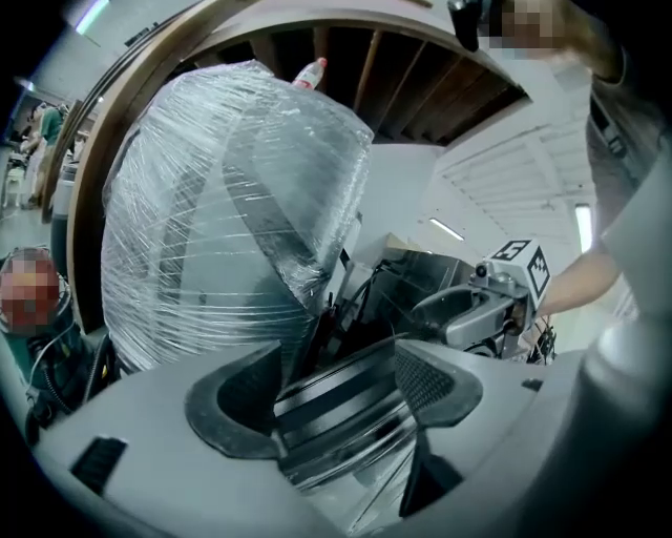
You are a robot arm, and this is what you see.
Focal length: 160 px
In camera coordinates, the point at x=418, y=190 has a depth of 1.66 metres.
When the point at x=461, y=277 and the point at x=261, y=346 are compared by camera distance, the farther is the point at x=461, y=277.
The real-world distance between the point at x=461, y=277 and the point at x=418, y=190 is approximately 1.75 metres.
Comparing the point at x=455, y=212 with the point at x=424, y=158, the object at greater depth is the point at x=455, y=212.
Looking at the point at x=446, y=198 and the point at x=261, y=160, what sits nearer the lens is the point at x=261, y=160.
